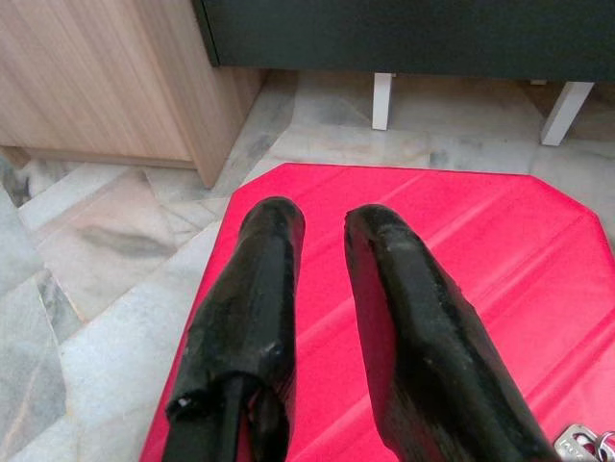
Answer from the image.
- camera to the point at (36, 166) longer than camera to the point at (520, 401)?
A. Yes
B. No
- A
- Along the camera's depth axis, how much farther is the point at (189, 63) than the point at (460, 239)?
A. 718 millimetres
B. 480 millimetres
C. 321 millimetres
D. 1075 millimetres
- B
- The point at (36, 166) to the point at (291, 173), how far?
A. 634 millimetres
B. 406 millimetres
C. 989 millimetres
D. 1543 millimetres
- C
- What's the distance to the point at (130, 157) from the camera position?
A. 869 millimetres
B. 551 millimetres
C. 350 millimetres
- A
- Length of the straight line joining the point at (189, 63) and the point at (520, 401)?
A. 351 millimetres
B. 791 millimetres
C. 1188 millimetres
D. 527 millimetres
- B
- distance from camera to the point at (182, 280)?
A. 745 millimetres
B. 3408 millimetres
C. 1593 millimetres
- A
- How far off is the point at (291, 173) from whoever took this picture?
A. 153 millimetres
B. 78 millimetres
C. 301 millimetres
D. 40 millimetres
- C
